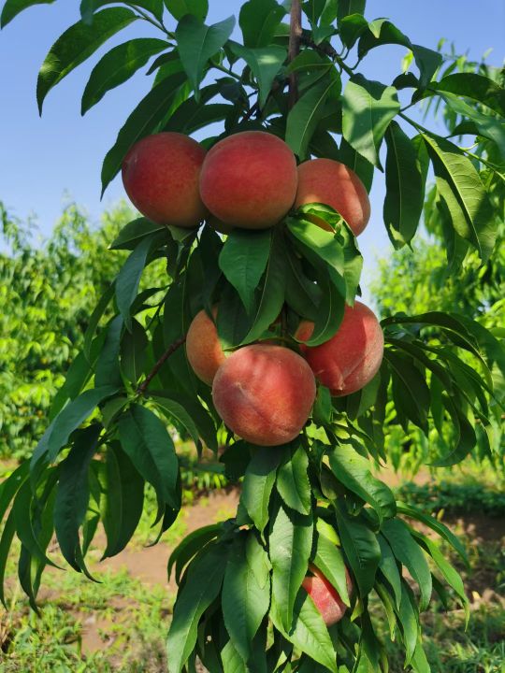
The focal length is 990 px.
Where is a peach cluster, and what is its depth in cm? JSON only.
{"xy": [235, 183], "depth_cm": 71.6}
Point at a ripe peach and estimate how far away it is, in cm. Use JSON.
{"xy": [265, 393], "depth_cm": 71.6}
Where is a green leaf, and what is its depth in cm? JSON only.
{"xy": [75, 494], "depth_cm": 76.3}
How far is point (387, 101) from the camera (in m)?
0.726
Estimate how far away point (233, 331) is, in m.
0.755
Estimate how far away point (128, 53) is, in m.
0.805
